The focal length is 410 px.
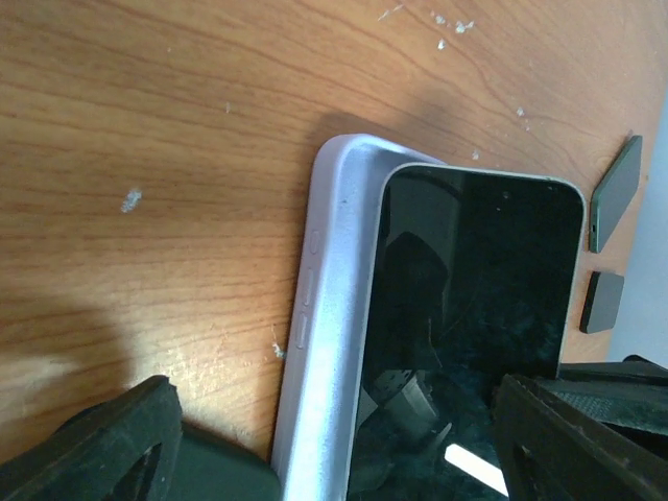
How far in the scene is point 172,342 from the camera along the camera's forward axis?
10.6 centimetres

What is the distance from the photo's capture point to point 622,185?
0.430m

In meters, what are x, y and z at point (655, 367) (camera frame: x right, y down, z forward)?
(0.132, 0.047, 0.164)

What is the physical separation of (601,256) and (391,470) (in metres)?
0.430

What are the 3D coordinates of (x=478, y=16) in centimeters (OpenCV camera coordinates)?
(6.7, -10.6, 18.2)

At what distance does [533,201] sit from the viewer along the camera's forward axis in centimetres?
13.5

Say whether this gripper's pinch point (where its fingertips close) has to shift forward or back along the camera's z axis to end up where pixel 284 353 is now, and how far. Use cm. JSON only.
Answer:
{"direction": "forward", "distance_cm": 4.1}

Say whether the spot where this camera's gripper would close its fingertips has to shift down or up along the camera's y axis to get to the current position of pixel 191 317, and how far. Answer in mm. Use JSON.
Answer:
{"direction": "up", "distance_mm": 17}

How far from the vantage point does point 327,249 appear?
126 millimetres

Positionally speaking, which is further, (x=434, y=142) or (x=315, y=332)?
(x=434, y=142)

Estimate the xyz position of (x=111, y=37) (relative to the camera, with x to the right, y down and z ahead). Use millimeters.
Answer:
(-45, -44, 84)

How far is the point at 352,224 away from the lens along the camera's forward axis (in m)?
0.141

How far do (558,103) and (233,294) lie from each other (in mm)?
268

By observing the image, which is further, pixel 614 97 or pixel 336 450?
pixel 614 97

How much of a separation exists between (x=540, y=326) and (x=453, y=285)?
32mm

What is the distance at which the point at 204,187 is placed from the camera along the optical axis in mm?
104

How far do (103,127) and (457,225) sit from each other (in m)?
0.106

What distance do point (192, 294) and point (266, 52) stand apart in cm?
6.8

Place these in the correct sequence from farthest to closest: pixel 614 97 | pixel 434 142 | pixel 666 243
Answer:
pixel 666 243 > pixel 614 97 > pixel 434 142

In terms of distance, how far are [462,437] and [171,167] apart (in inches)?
5.19

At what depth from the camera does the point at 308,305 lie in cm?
12.9

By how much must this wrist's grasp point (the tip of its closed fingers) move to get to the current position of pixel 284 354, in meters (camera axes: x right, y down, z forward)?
(-0.017, -0.001, 0.041)

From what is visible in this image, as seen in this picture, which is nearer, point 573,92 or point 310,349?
point 310,349

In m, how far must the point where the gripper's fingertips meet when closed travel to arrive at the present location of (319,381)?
0.042

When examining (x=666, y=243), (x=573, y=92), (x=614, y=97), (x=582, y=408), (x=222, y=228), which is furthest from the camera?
(x=666, y=243)

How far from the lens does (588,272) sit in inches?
16.95

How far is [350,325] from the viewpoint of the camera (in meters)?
0.141
